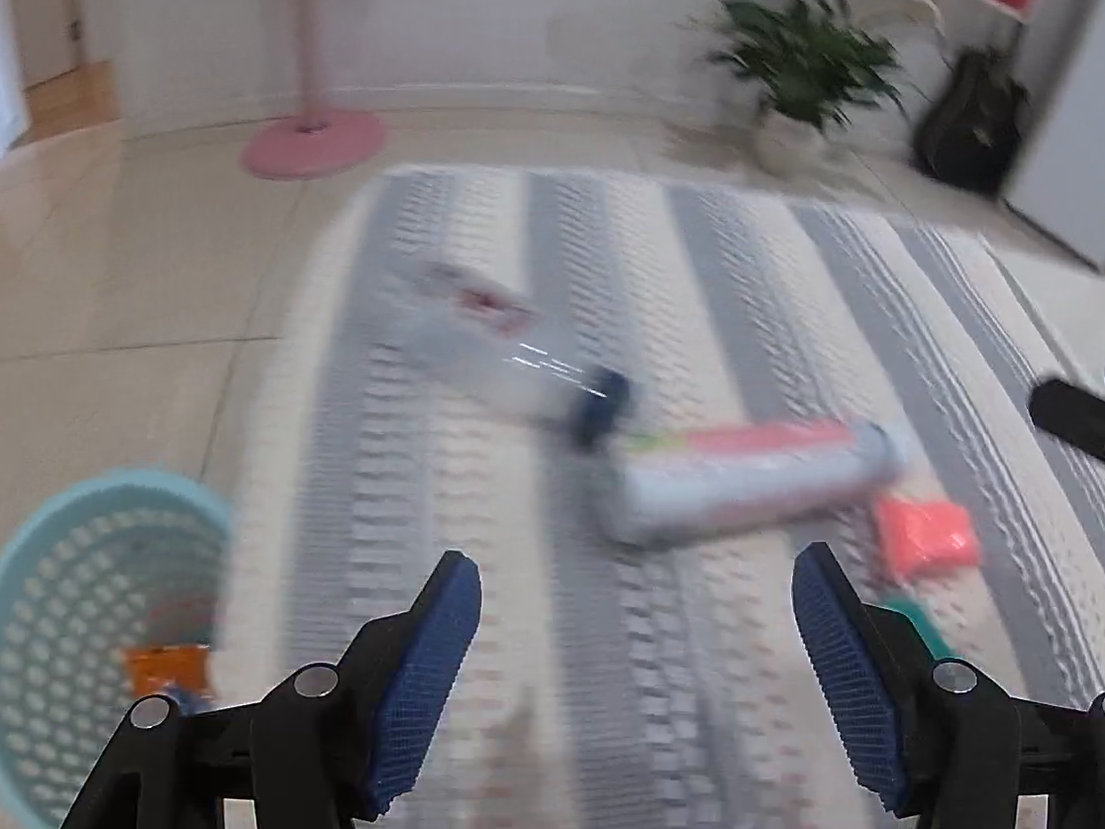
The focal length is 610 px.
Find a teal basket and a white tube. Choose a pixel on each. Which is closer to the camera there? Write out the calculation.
Teal basket: at (156, 563), depth ~ 34.7 cm
White tube: at (679, 486), depth ~ 25.7 cm
Compare the depths: 25.7 < 34.7
Closer to the camera: white tube
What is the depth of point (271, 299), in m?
0.880
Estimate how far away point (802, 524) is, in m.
0.311
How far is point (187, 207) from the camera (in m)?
1.006
